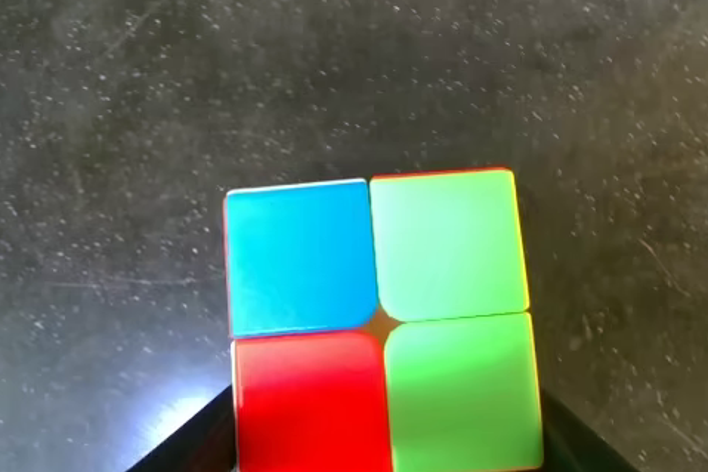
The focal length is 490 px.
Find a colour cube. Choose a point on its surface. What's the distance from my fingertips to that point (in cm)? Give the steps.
Where the fingertips would meet: pixel (392, 414), depth ~ 9.7 cm
Colour cube: pixel (385, 370), depth ~ 7.8 cm
Ahead = object depth - fingertip depth = 7.8 - 9.7 = -1.9 cm
Right of the fingertips ~ -0.1 cm
Down from the fingertips ~ -1.4 cm
Straight-line distance = sqrt(ahead**2 + right**2 + down**2) = sqrt((-1.9)**2 + (-0.1)**2 + (-1.4)**2) = 2.4 cm
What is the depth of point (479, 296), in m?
0.081
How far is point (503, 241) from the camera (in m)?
0.082
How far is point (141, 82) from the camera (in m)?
0.136
